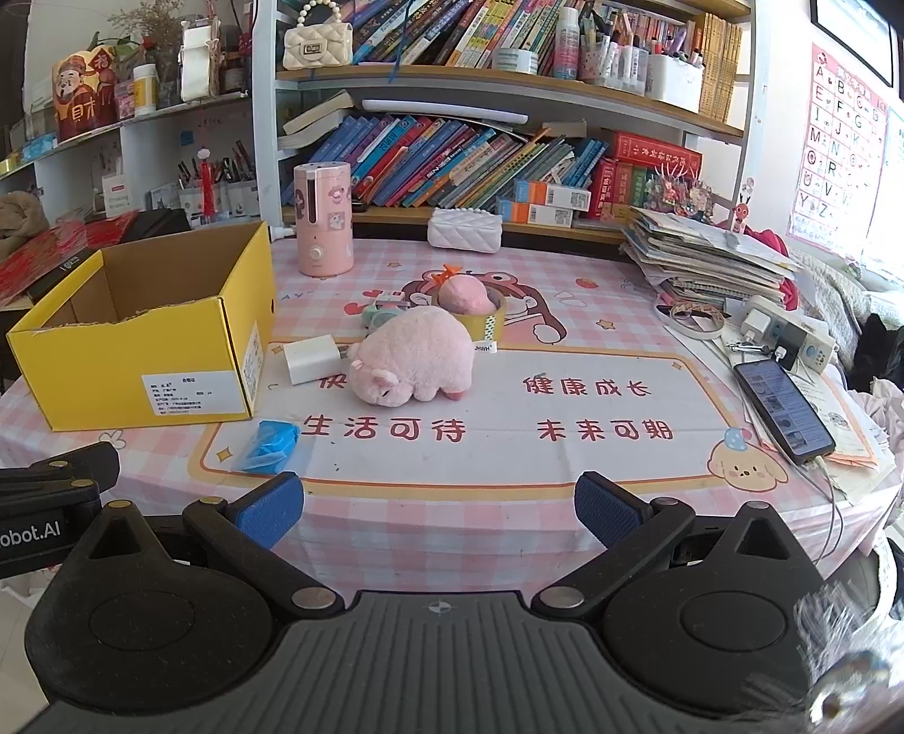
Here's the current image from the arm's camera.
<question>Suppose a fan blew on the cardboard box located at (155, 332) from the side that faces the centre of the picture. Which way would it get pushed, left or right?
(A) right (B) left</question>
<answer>B</answer>
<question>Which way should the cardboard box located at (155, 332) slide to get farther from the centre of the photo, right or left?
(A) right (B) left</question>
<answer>B</answer>
